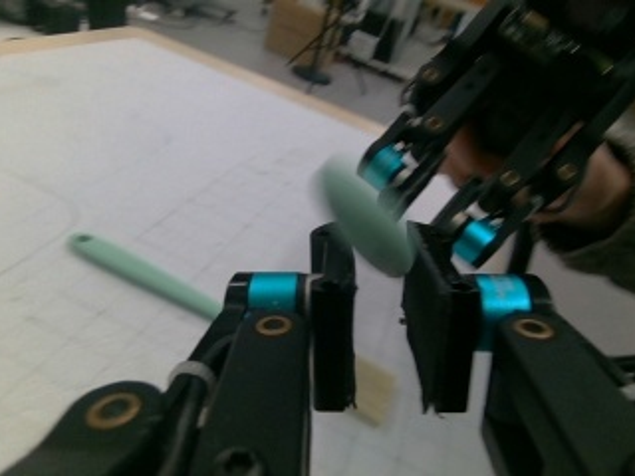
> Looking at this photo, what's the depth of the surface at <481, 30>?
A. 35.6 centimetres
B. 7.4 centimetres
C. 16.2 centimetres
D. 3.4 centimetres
C.
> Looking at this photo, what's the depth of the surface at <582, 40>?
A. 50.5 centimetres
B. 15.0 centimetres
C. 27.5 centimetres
B.
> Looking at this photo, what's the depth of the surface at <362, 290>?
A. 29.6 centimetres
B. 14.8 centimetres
A.
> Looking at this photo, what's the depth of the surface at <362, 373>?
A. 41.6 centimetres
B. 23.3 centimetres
B.
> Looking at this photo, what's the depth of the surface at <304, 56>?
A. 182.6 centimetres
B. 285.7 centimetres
B.
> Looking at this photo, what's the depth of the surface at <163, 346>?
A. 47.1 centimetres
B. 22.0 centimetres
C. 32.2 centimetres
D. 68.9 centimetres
B.
